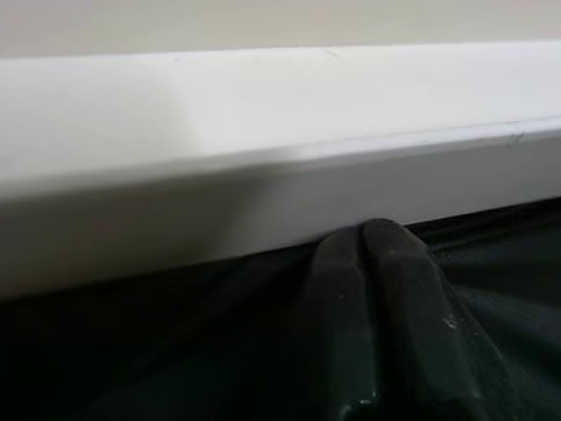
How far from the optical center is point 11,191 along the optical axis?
0.084 m

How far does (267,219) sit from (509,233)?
0.217 ft

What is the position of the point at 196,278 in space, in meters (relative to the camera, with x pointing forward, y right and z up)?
(0.088, -0.015, -0.012)

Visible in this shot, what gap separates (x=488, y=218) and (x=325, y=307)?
0.230 feet

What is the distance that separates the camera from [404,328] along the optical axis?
59 mm

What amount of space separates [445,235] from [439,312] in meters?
0.053

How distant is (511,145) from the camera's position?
9.4 cm

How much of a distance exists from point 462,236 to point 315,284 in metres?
0.059

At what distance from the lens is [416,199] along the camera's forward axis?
9.3 centimetres

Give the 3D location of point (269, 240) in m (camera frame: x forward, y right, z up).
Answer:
(0.087, -0.002, -0.005)

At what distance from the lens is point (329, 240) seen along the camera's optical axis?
83 millimetres

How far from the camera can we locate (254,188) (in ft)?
0.256

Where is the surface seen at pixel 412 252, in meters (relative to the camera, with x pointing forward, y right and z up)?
(0.072, 0.020, -0.007)

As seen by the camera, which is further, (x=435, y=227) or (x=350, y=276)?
(x=435, y=227)

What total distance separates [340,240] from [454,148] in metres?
0.029

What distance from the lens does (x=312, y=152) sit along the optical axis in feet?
0.261

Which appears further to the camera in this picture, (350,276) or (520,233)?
(520,233)

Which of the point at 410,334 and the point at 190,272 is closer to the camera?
the point at 410,334

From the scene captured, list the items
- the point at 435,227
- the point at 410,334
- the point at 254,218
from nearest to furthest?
1. the point at 410,334
2. the point at 254,218
3. the point at 435,227

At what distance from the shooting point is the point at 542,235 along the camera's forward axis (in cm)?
11.4

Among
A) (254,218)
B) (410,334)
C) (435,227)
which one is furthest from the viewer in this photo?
(435,227)

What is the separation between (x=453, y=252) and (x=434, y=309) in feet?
0.166

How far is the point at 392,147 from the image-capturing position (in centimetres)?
8.3
